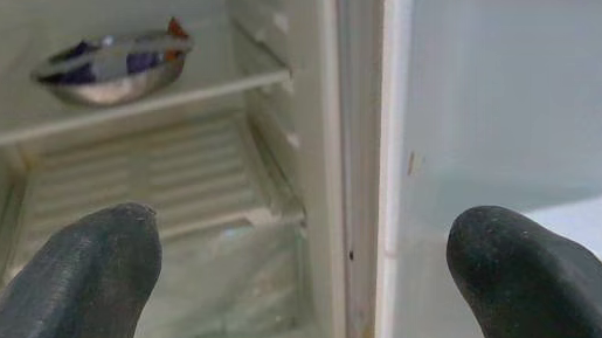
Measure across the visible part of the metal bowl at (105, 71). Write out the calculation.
Physical size ≈ 14.4 cm
Edges: (46, 86), (190, 50)
Size in the image = √((190 - 46)² + (86 - 50)²) = 148 px
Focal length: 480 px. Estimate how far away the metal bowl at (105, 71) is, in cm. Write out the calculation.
Depth = focal length × physical size / size in the image = 480 × 14.4 / 148 = 46.7 cm
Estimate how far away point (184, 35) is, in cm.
51.8
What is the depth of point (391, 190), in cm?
30.3
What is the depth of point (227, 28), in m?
0.681
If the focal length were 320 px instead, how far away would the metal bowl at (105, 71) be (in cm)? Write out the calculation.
Depth = focal length × physical size / size in the image = 320 × 14.4 / 148 = 31.1 cm
